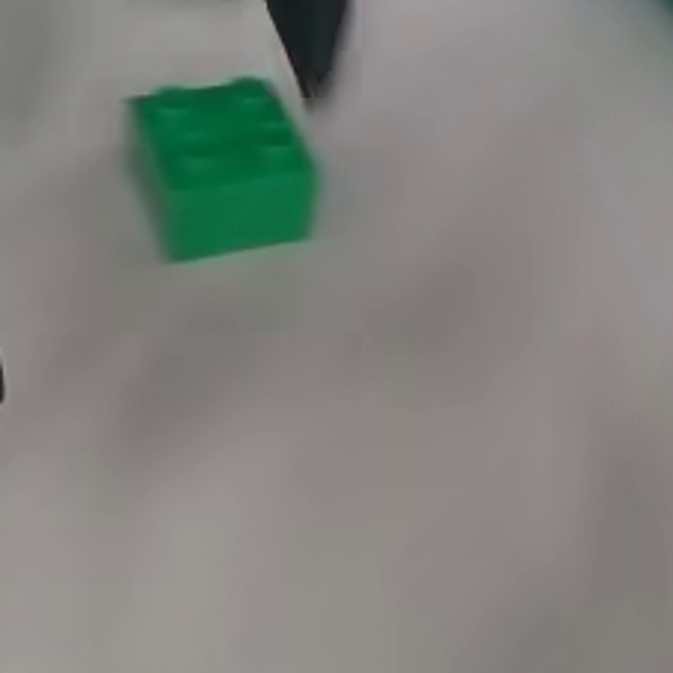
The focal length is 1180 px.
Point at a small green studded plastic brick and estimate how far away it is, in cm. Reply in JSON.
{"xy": [220, 155], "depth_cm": 23.1}
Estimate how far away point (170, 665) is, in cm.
17.2
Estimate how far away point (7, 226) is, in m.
0.232
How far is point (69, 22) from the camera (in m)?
0.282
